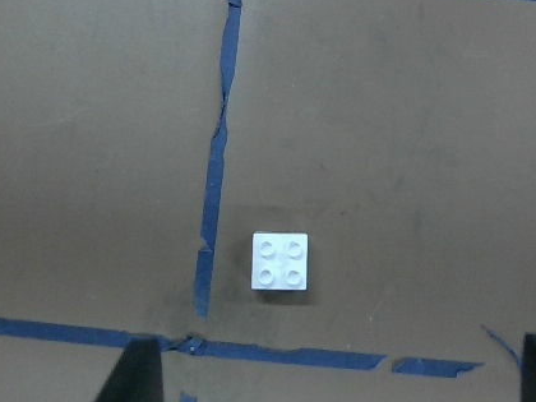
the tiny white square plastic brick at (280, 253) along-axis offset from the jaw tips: 7.1 inches
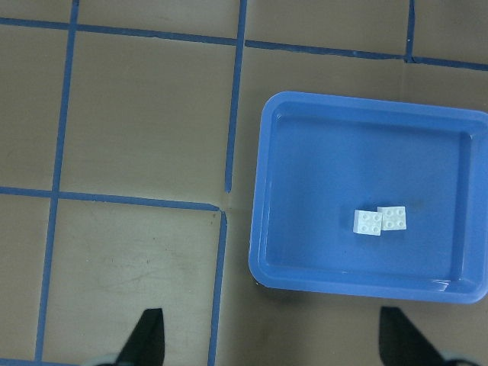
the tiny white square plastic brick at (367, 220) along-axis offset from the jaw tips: 12.8 inches
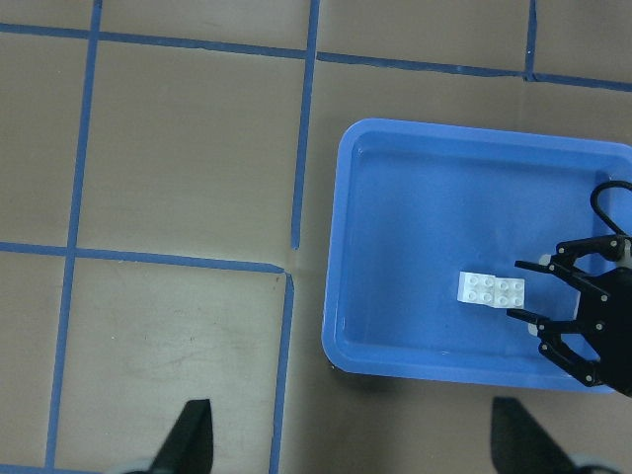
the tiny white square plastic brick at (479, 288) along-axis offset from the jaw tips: 12.8 inches
